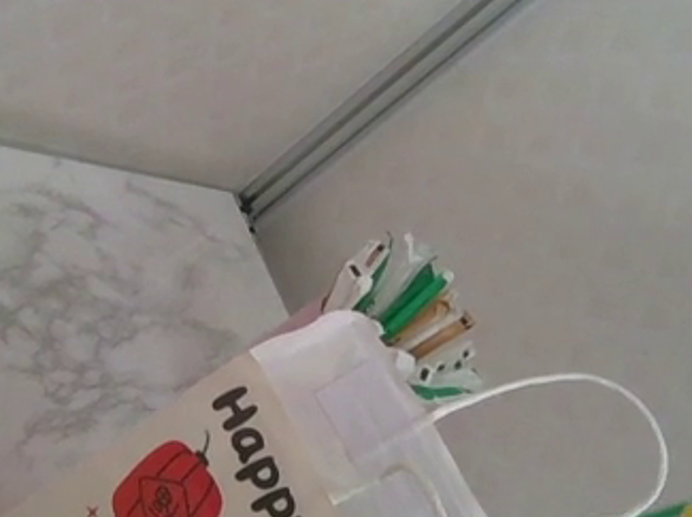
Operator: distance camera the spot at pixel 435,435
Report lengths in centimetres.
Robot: 41.3cm
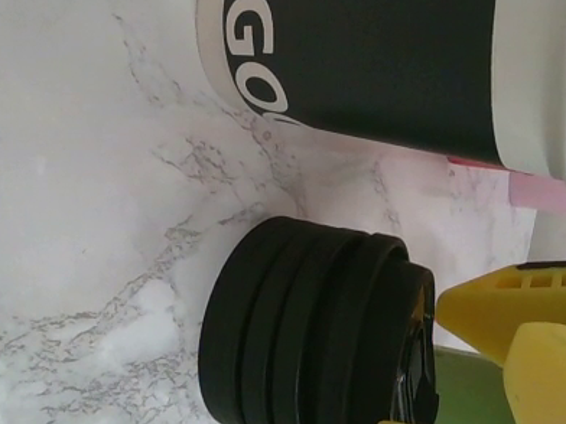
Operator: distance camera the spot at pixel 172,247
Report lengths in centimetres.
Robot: 18.5cm
